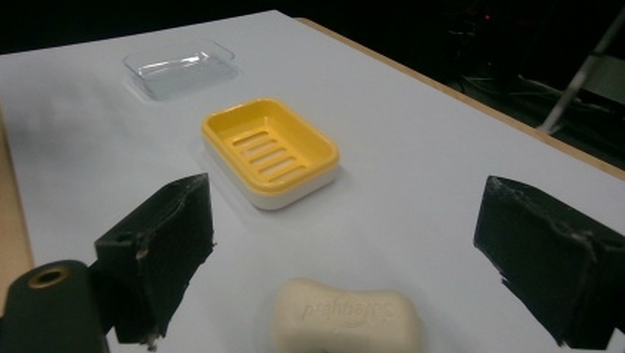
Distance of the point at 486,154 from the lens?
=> 368 millimetres
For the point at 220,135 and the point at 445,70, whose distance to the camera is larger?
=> the point at 445,70
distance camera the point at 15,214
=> 268 millimetres
